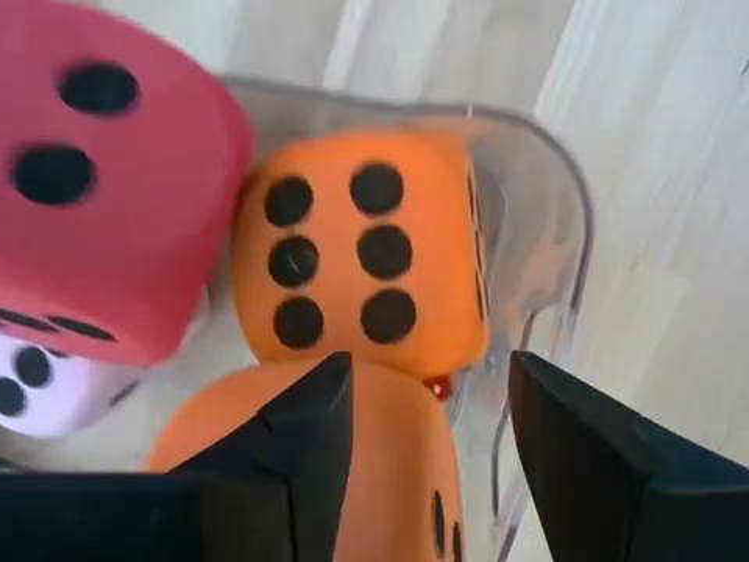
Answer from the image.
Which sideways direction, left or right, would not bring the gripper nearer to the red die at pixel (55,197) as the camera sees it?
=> right
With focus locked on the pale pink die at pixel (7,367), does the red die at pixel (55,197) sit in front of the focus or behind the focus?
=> in front of the focus
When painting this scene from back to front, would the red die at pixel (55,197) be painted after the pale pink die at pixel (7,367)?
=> yes
